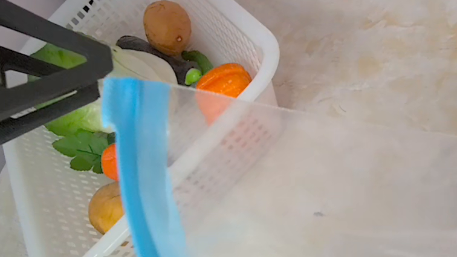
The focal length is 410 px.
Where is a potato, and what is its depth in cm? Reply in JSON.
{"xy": [164, 19], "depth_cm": 47.3}
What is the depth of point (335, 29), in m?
0.441
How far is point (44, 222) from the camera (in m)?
0.368
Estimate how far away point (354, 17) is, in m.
0.436
